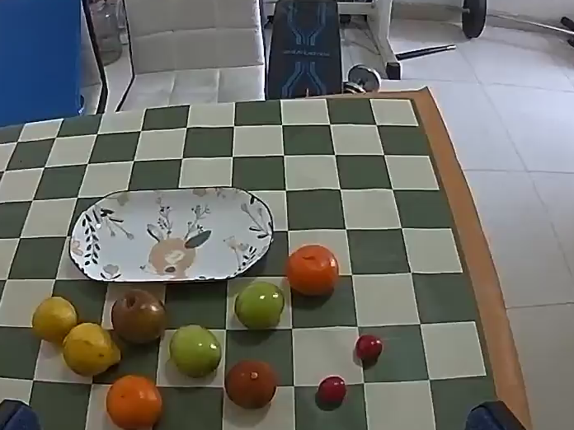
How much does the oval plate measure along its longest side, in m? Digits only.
0.28
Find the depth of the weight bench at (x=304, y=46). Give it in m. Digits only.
1.91
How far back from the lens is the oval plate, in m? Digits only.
0.68
